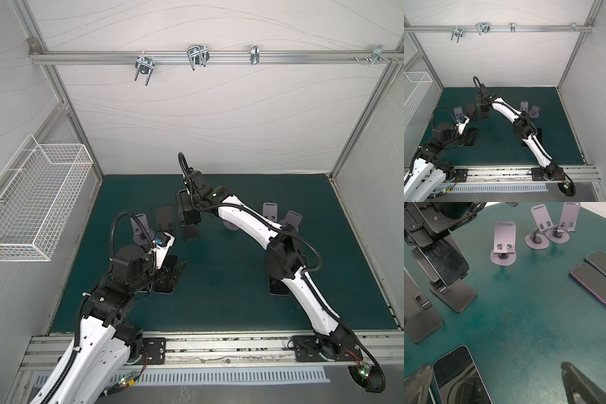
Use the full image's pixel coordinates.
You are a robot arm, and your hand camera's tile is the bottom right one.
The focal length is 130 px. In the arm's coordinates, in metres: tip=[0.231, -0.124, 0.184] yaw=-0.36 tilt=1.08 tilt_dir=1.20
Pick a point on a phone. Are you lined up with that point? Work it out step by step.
Phone: pixel (446, 263)
Going straight down, the gripper lands at: (493, 386)
Gap right in the image ≈ -0.099 m
Gap up in the image ≈ 0.198 m
Image right, in the arm's axes = (cos(yaw), sin(yaw)) = (cos(-0.36), sin(-0.36)) = (0.936, -0.352)
Image up, in the arm's axes = (-sin(yaw), cos(yaw)) = (0.352, 0.936)
Move = gap right × image right + gap up × image up = -0.099 × (0.936, -0.352) + 0.198 × (0.352, 0.936) = (-0.023, 0.220) m
Goal = tip + move = (0.231, -0.124) + (-0.023, 0.220) = (0.208, 0.096) m
Length of the move = √((-0.023)² + 0.220²) = 0.221 m
Lined up (within 0.02 m)? 0.221 ≥ 0.02, so no
